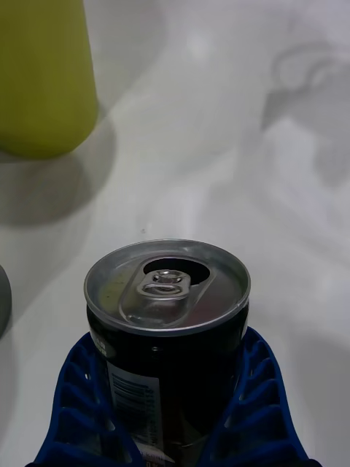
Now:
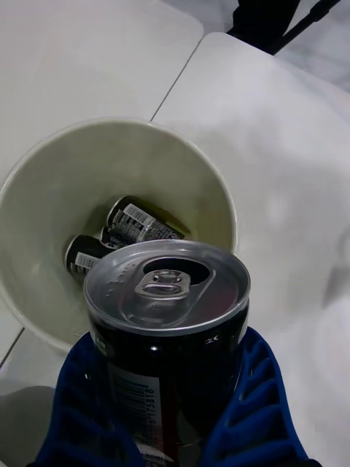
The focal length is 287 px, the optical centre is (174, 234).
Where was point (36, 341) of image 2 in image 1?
out of view
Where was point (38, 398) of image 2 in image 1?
out of view
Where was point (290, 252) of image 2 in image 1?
[218, 81]
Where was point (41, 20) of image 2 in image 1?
out of view
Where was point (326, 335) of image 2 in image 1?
[269, 155]
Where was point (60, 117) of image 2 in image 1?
out of view
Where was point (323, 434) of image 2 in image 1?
[279, 252]
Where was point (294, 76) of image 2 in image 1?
out of view
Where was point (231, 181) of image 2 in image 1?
[144, 22]
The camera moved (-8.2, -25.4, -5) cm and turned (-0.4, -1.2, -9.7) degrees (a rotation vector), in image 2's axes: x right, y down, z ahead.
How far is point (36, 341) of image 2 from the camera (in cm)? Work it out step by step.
Match in image 1: out of view, so can't triangulate
Estimated depth ≈ 41.8 cm
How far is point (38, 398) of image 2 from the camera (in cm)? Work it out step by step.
Match in image 1: out of view, so can't triangulate
Estimated depth ≈ 39.9 cm
